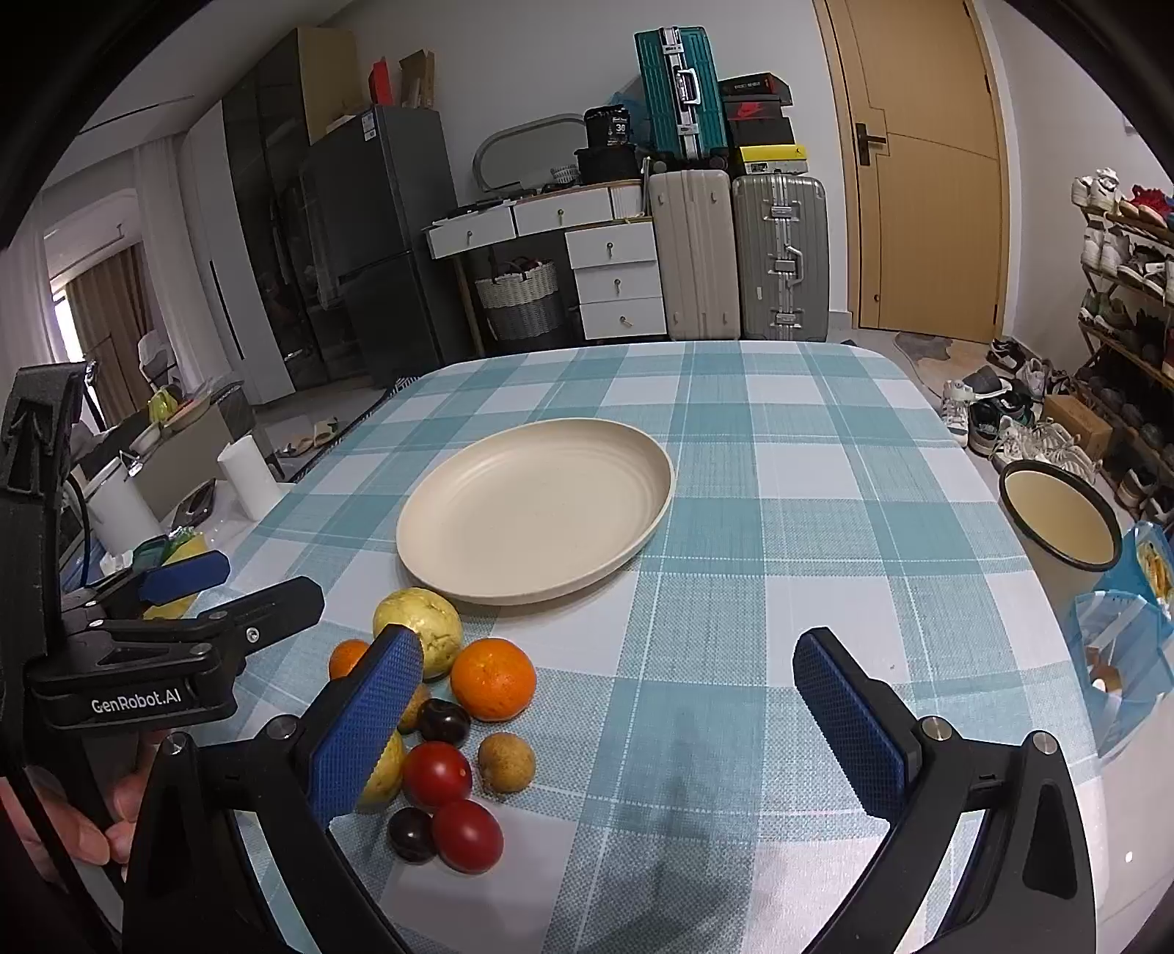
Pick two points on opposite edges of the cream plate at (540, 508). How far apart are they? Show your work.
True size ≈ 19.3 cm
Edge pixels: (401, 557), (672, 466)
Size in the image = √((672 − 401)² + (557 − 466)²) = 286 px
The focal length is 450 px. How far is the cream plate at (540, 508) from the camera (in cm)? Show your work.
Depth = focal length × true size ÷ size in the image = 450 × 19.3 ÷ 286 = 30.4 cm
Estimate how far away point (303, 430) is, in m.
2.04
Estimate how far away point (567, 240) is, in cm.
157.3
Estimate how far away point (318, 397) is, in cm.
250.4
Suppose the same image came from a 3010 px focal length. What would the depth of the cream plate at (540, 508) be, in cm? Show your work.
Depth = focal length × true size ÷ size in the image = 3010 × 19.3 ÷ 286 = 203.1 cm
